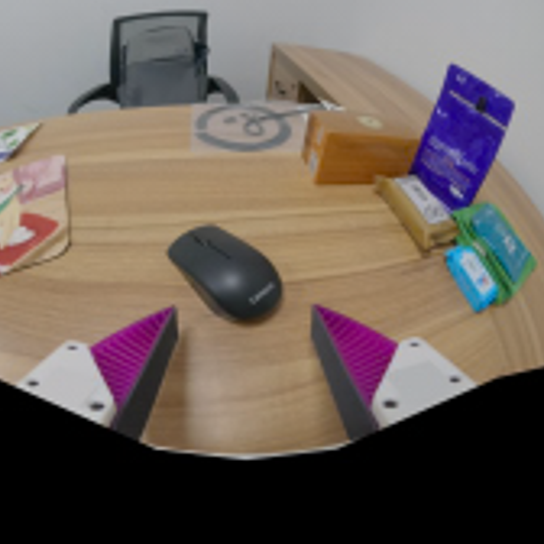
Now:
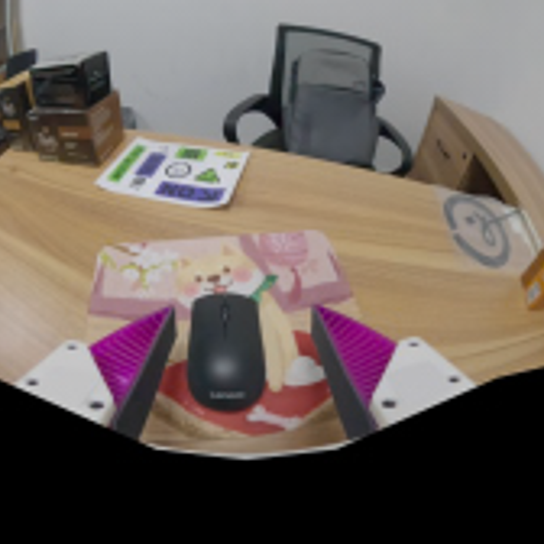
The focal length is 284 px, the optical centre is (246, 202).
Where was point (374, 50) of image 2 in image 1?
[201, 17]
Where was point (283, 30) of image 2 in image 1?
[118, 23]
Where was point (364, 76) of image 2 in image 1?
[186, 42]
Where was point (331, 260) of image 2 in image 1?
[61, 169]
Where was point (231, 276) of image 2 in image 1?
[1, 192]
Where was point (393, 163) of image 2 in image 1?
hidden
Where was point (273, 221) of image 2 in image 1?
[37, 157]
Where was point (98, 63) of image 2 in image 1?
out of view
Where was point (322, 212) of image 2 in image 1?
[73, 142]
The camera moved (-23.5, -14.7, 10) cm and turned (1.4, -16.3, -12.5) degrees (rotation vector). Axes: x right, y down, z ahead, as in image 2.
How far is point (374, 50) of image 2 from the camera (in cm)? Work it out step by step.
In image 1: (201, 17)
Lens distortion: too large to triangulate
Estimated depth ~ 90.6 cm
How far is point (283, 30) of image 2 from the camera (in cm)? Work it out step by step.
In image 1: (118, 23)
Lens distortion: too large to triangulate
Estimated depth ~ 94.3 cm
